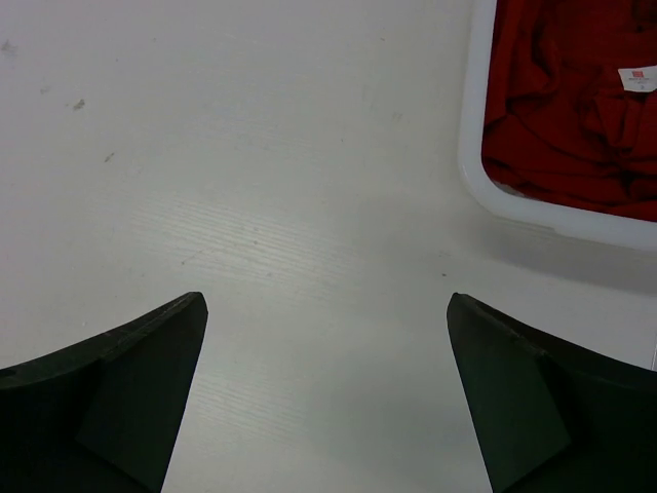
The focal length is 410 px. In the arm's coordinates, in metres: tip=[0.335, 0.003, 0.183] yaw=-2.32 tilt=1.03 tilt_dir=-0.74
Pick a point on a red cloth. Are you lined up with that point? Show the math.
Red cloth: at (571, 139)
Spot straight below the gripper: (333, 308)
Gap right in the picture ≈ 0.184 m
Gap up in the picture ≈ 0.126 m
Picture right, in the arm's axes = (cos(yaw), sin(yaw)) = (cos(-2.32), sin(-2.32)) = (-0.681, -0.732)
Picture up, in the arm's axes = (-sin(yaw), cos(yaw)) = (0.732, -0.681)
Move = gap right × picture right + gap up × picture up = 0.184 × (-0.681, -0.732) + 0.126 × (0.732, -0.681) = (-0.033, -0.220) m
New position = tip + move = (0.335, 0.003) + (-0.033, -0.220) = (0.302, -0.217) m
Distance to move = √((-0.033)² + (-0.220)²) = 0.222 m
Lined up (within 0.02 m)? 0.222 ≥ 0.02, so no
